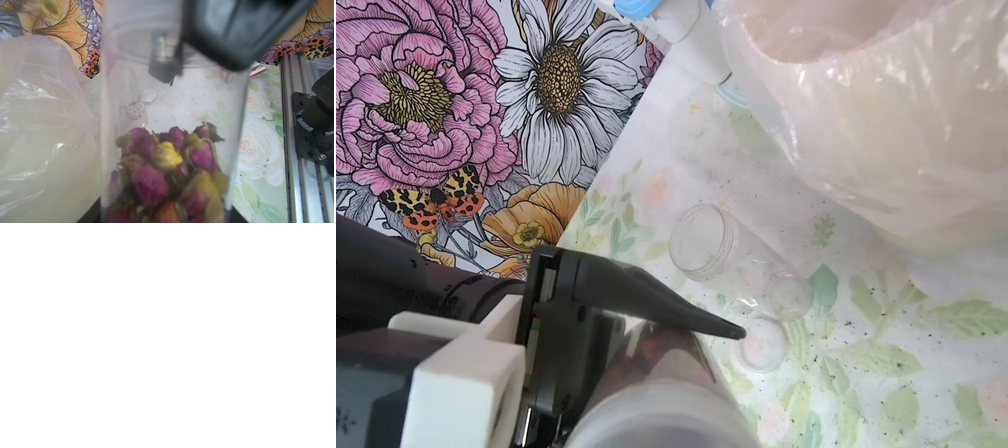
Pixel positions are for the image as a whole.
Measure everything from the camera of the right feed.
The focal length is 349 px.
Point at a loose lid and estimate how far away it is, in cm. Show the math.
Location: (762, 341)
Opposite edges: (741, 341), (786, 349)
Apparent size = √((786 - 741)² + (349 - 341)²) = 46 px
Actual size ≈ 5.0 cm
Distance from the camera = focal length × actual size / apparent size = 349 × 5.0 / 46 = 37.9 cm
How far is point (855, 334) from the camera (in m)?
0.33
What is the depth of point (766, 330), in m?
0.39
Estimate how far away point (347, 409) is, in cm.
7.9
